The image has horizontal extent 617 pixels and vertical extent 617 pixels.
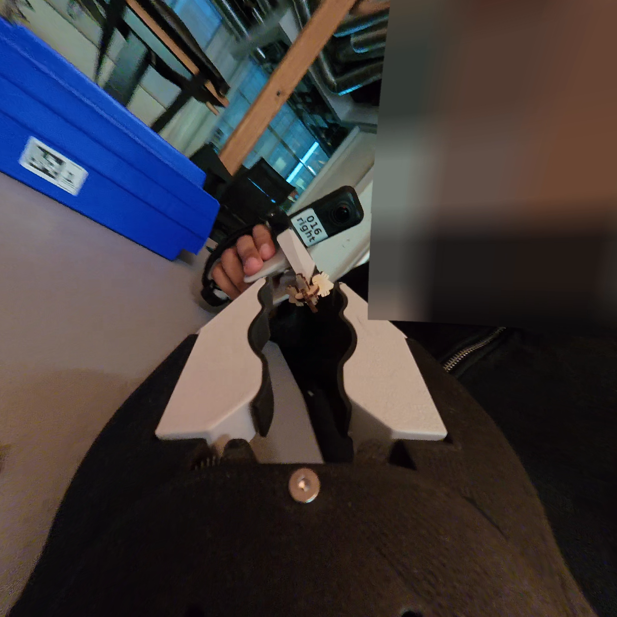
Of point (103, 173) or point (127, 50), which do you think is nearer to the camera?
point (103, 173)

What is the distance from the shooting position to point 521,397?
0.621 feet

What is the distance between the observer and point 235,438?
0.066 meters

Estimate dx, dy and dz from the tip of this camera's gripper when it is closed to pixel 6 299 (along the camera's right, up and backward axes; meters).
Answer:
(-0.181, -0.009, -0.003)

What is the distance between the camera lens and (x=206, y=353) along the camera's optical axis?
8.6 centimetres

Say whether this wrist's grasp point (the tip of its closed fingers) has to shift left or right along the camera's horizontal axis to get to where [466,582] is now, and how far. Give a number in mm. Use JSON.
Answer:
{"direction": "right", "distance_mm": 24}

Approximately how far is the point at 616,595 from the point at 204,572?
8.34 inches

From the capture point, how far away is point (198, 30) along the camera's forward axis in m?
4.857

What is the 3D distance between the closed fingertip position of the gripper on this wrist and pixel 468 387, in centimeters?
16.1

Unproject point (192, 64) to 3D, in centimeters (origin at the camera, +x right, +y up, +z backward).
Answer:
(-51.8, 109.3, -115.8)

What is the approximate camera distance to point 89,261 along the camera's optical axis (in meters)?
0.234

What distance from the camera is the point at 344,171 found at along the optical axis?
362.2 cm

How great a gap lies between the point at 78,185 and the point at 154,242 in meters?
0.083

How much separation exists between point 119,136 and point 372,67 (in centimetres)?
379.8

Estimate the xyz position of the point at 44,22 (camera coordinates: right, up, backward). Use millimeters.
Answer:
(-3475, 3753, -3403)

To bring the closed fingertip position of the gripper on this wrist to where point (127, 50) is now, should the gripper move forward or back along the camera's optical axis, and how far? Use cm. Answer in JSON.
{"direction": "forward", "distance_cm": 95.6}

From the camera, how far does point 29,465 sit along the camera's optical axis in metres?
0.109

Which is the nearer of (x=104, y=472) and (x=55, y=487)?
(x=104, y=472)

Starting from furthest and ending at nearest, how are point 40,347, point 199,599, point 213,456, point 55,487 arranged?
point 40,347 > point 55,487 > point 213,456 > point 199,599

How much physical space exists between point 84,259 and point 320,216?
0.234 metres

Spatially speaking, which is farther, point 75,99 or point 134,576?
point 75,99

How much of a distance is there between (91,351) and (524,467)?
0.950 feet

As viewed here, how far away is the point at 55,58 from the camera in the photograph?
1.091ft

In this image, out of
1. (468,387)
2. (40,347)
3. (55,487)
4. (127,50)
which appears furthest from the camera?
(127,50)

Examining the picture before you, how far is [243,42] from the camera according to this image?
15.104ft

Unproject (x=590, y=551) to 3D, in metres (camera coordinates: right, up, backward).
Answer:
(0.149, -0.128, -0.137)

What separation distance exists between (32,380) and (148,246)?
0.228 meters
